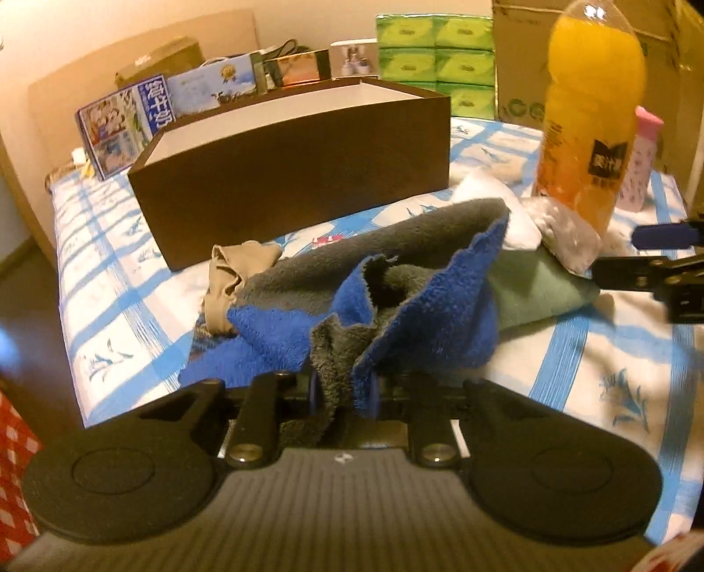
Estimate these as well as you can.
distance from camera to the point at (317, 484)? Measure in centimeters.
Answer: 4.9 centimeters
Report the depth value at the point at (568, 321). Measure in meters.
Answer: 0.207 meters
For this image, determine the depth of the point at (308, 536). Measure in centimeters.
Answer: 3.7 centimeters
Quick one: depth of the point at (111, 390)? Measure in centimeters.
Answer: 20.6 centimeters
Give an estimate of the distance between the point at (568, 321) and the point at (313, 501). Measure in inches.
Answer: 9.5 inches
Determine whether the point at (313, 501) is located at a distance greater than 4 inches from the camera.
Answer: no
